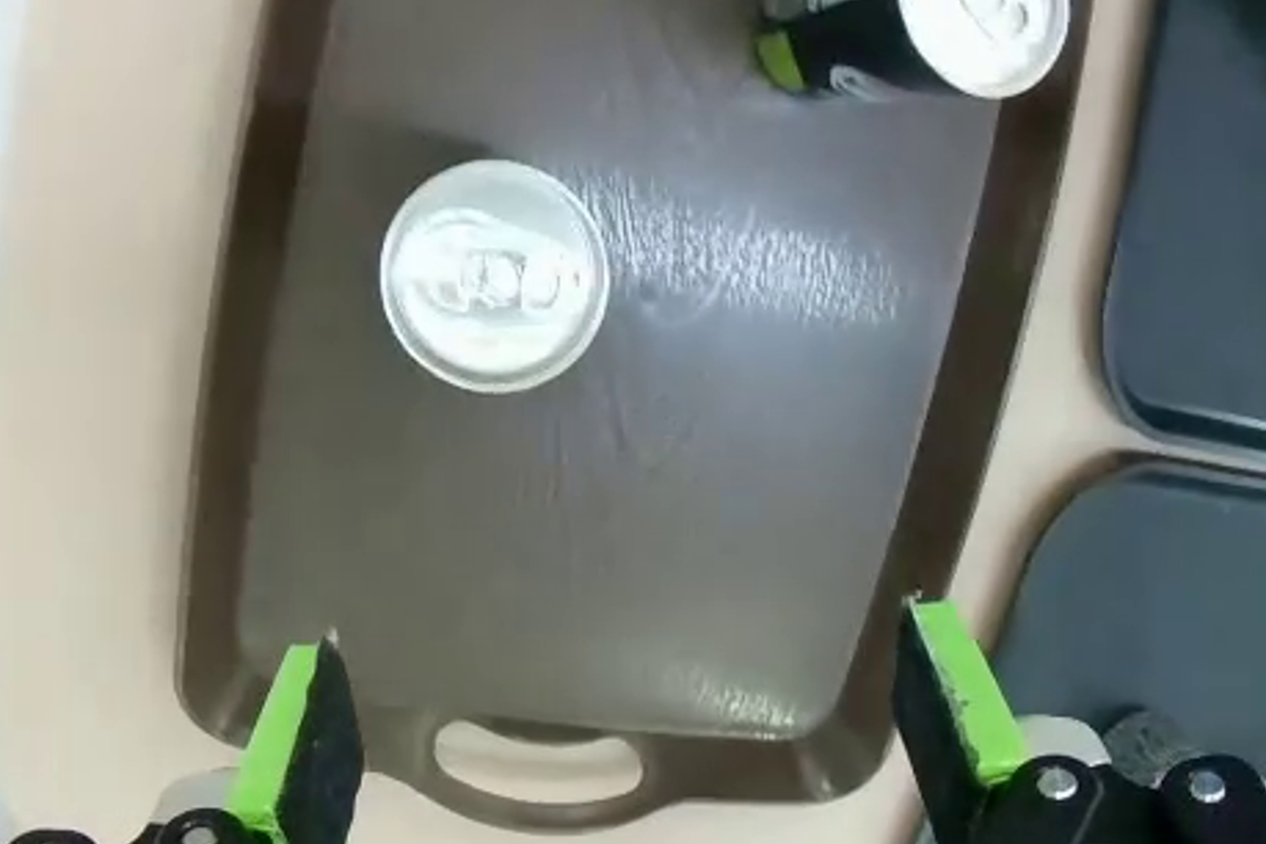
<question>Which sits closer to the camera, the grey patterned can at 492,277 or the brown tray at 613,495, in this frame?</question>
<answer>The grey patterned can.</answer>
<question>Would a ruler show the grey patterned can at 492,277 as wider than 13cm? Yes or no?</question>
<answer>No.</answer>
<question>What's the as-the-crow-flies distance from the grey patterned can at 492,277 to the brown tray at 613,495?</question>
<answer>Roughly 162mm.</answer>
